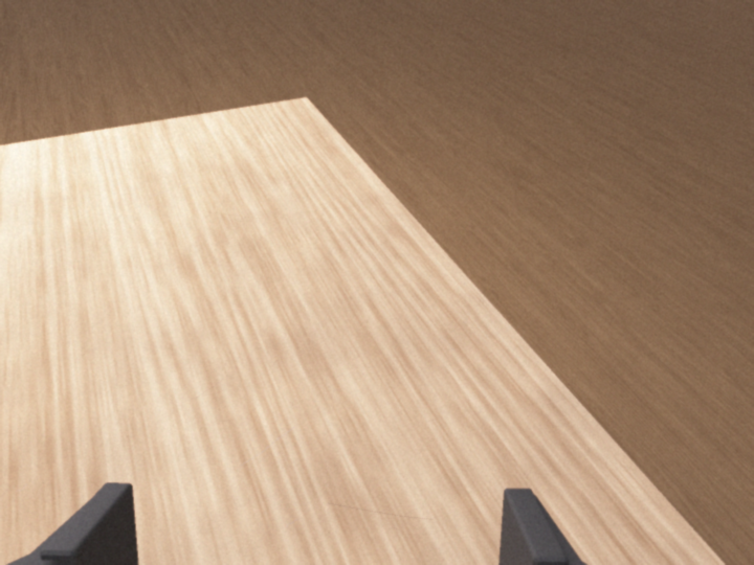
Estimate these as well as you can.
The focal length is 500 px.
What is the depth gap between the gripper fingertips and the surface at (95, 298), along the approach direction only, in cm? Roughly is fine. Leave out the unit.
23

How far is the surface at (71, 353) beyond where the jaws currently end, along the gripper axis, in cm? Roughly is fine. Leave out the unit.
20

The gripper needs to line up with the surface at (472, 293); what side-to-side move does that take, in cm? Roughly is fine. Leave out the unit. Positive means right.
8

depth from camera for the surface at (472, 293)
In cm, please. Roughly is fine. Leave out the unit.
35

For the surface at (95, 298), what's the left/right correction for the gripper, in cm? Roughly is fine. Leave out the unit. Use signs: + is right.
-17

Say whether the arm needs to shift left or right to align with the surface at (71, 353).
left

